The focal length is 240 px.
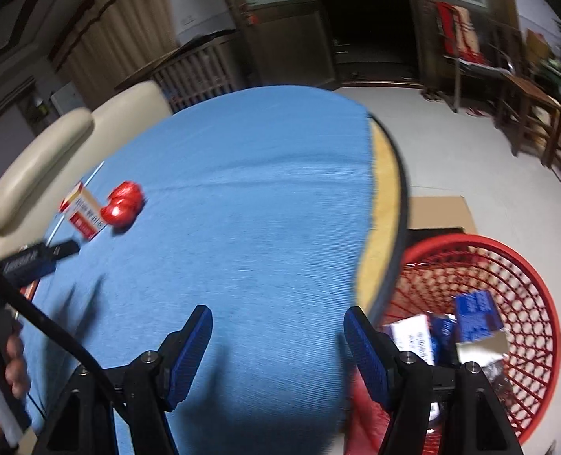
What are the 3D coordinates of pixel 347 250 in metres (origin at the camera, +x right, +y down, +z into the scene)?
(0.049, 0.016, 0.172)

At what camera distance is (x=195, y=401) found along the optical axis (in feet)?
0.40

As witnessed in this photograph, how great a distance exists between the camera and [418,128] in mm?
1332

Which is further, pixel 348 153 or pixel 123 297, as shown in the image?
pixel 348 153

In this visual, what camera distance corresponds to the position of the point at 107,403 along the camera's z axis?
5.0 cm

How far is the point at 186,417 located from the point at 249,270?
0.400 feet

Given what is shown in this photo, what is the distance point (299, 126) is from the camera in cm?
32.6

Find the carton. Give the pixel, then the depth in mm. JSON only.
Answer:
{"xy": [84, 213], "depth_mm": 281}

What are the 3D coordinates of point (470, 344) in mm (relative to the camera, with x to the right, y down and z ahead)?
(176, 102, 150)

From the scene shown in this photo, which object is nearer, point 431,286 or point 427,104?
point 431,286

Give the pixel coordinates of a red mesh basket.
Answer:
(523, 281)

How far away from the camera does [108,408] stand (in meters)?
0.05

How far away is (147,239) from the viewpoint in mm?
250

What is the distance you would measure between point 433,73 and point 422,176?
1.50 metres

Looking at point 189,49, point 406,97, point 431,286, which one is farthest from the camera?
point 406,97

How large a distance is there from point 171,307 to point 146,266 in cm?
6.9

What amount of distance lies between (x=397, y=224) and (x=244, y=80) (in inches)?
83.55

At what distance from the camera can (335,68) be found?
1949 mm

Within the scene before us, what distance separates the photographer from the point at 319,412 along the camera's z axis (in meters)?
0.11
